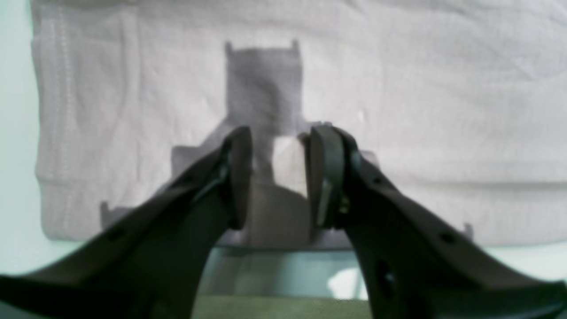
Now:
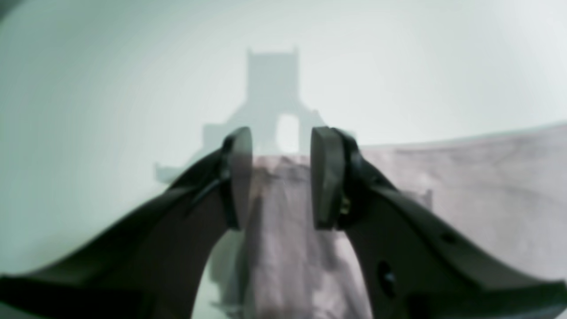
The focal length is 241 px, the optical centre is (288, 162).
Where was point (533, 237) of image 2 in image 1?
out of view
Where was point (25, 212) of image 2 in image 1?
out of view
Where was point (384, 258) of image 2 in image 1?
on the gripper
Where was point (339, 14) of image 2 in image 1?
out of view
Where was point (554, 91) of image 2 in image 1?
out of view
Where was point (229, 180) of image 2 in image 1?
on the gripper
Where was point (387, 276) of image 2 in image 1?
on the gripper
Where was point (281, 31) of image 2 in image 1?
out of view
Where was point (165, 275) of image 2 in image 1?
on the gripper
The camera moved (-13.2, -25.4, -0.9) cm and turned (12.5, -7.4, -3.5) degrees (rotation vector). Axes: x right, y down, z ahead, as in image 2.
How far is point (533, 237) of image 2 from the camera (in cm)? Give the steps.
In image 1: out of view, so can't triangulate
Depth by eye ≈ 12.7 cm
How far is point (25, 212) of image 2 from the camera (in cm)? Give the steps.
In image 1: out of view, so can't triangulate
Depth by eye ≈ 22.2 cm
